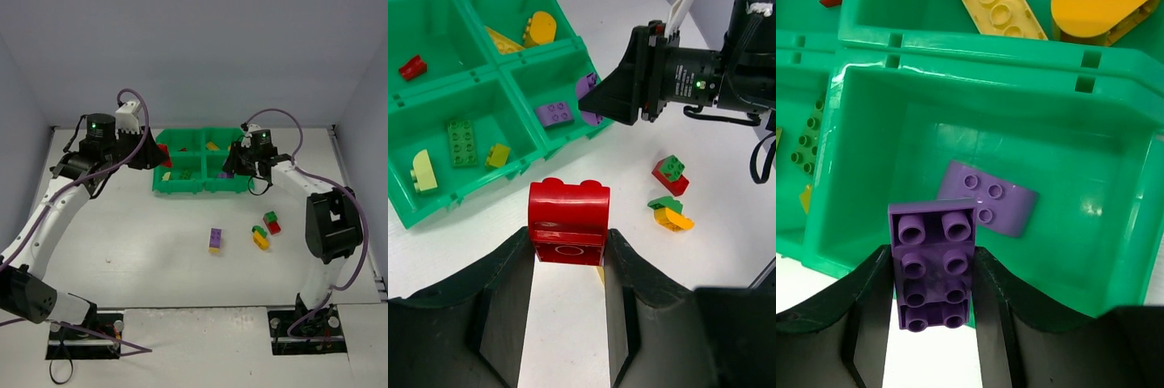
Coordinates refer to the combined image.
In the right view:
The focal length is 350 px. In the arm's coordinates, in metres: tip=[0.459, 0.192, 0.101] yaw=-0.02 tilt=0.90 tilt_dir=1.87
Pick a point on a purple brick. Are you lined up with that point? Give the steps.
Purple brick: at (933, 264)
Spot straight below the gripper: (932, 254)
Error right in the picture ≈ 0.008 m
Error up in the picture ≈ -0.002 m
Picture right, in the arm's axes = (cos(yaw), sin(yaw)) = (cos(-0.02), sin(-0.02)) = (1.000, -0.020)
Picture up, in the arm's axes = (-sin(yaw), cos(yaw)) = (0.020, 1.000)
Move = error right × picture right + error up × picture up = 0.008 × (1.000, -0.020) + (-0.002) × (0.020, 1.000) = (0.008, -0.002) m
Goal = tip + move = (0.459, 0.192) + (0.008, -0.002) = (0.467, 0.190) m
Length of the move = √(0.008² + (-0.002)²) = 0.008 m
Lined up (within 0.02 m)? 0.008 < 0.02, so yes
